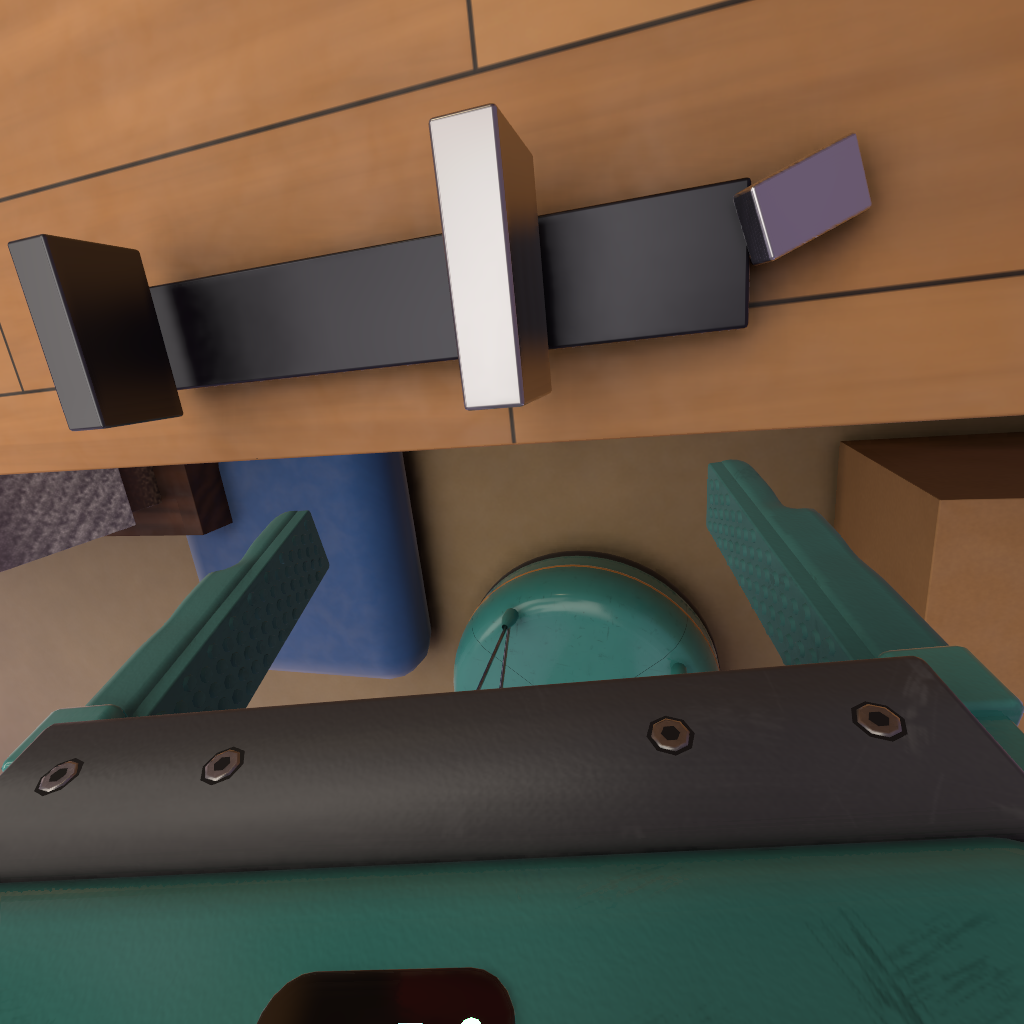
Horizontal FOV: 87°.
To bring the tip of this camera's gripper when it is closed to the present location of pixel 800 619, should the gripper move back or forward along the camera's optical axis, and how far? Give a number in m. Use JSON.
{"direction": "back", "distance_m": 0.058}

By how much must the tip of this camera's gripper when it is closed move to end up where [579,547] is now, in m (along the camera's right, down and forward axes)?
(0.145, 0.074, 0.987)

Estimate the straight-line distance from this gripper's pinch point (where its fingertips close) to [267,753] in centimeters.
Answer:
9.8

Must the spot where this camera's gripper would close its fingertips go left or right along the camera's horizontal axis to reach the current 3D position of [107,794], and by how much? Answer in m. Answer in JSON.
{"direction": "left", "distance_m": 0.044}

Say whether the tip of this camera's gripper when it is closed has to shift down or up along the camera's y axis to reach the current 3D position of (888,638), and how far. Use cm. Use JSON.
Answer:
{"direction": "down", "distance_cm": 1.7}

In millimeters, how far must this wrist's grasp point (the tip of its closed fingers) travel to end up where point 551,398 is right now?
155

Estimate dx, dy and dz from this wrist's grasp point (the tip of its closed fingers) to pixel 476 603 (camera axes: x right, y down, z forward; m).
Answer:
(-0.082, 0.213, 1.098)

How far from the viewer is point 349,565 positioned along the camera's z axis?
109.3 centimetres

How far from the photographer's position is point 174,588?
1.501m

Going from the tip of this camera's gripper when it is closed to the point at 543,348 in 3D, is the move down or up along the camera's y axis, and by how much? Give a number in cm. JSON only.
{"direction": "up", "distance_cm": 7.4}

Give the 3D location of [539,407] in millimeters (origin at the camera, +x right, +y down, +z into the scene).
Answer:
(15, -58, 295)

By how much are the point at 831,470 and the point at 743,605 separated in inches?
12.15

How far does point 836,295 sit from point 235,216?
0.323m

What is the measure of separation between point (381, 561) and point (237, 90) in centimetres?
87.6

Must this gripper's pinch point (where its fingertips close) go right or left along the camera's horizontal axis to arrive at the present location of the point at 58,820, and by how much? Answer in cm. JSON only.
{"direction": "left", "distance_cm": 4.8}

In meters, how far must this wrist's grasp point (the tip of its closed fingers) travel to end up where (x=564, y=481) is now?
0.961

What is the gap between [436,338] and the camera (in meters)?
0.276

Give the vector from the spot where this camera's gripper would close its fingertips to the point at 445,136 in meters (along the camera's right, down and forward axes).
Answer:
(-0.021, -0.130, 0.030)

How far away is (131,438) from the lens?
37.9 centimetres

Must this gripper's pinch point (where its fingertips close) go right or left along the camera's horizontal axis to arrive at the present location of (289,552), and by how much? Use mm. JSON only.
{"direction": "left", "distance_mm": 57}
